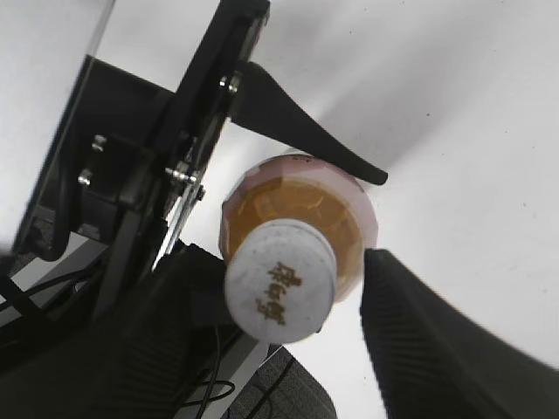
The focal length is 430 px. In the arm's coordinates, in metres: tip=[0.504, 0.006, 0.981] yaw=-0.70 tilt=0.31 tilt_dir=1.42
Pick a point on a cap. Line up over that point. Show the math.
Cap: at (279, 292)
Spot straight below the gripper: (277, 283)
Error right in the image ≈ 0.002 m
Error up in the image ≈ 0.001 m
Image right, in the arm's axes = (cos(yaw), sin(yaw)) = (cos(-0.70), sin(-0.70)) = (0.765, -0.644)
Image up, in the arm's axes = (-sin(yaw), cos(yaw)) = (0.644, 0.765)
Move = error right * image right + error up * image up = 0.002 * (0.765, -0.644) + 0.001 * (0.644, 0.765) = (0.002, -0.001) m
Goal = tip + move = (0.504, 0.006) + (0.002, -0.001) = (0.506, 0.005) m
Distance to move = sqrt(0.002^2 + (-0.001)^2) = 0.002 m
Lined up already (within 0.02 m)? 0.002 < 0.02, so yes
